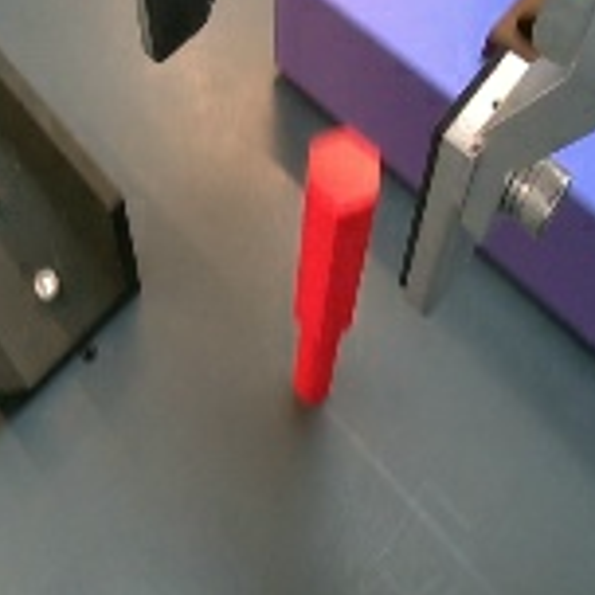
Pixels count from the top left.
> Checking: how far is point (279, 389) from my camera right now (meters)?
0.251 m
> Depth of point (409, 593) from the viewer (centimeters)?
22.3 cm
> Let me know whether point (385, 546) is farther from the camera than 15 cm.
Yes
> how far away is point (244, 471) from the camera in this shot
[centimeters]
23.6 cm
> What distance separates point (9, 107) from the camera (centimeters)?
25.8 cm
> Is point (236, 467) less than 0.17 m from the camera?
No
